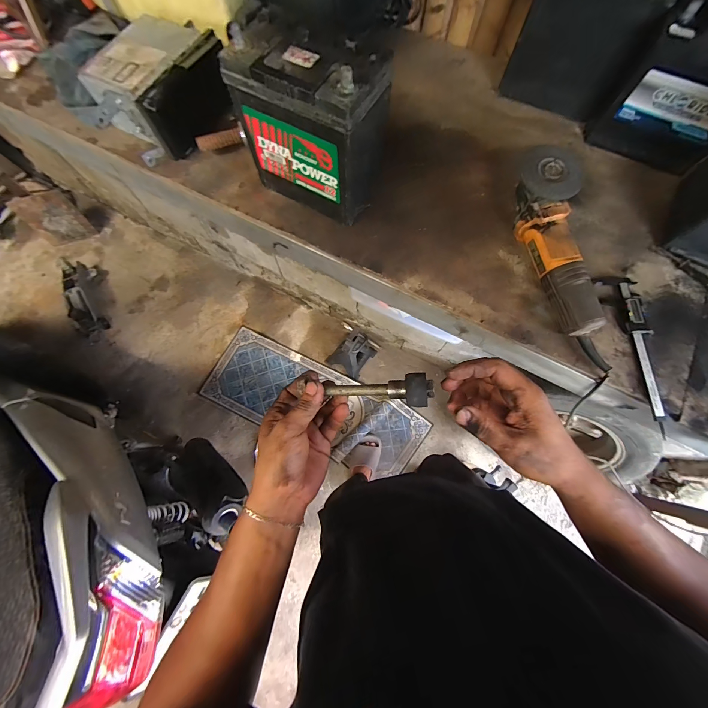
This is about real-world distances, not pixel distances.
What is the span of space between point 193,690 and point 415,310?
52.9 centimetres

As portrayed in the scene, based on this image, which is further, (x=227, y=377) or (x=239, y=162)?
(x=227, y=377)

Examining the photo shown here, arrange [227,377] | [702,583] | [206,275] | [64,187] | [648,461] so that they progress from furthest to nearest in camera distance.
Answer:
[64,187], [206,275], [227,377], [648,461], [702,583]

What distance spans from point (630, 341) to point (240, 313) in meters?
1.537

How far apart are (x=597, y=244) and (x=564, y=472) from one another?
0.474 m

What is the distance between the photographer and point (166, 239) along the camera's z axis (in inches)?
69.17

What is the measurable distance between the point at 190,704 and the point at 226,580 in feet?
0.284

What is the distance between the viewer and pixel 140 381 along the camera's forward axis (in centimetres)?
146.1

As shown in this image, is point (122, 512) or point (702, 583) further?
point (122, 512)

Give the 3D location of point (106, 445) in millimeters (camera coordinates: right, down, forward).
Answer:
(-640, 237, 769)

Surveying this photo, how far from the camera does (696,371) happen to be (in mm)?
466

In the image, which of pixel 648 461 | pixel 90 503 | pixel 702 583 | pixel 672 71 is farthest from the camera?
pixel 648 461

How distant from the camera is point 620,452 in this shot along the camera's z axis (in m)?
0.973

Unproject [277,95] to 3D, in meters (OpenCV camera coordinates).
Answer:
(-0.097, -0.327, 0.377)

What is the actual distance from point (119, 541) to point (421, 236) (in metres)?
0.823

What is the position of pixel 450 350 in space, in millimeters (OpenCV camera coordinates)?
(414, -14, 1273)

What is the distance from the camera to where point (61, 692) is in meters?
0.423

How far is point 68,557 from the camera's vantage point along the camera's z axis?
0.498 metres

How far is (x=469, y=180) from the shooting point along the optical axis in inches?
22.69

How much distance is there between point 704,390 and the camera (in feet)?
1.500

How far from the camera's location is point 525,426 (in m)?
0.267

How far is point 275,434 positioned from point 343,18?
2.261 feet

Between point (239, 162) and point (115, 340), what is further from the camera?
point (115, 340)
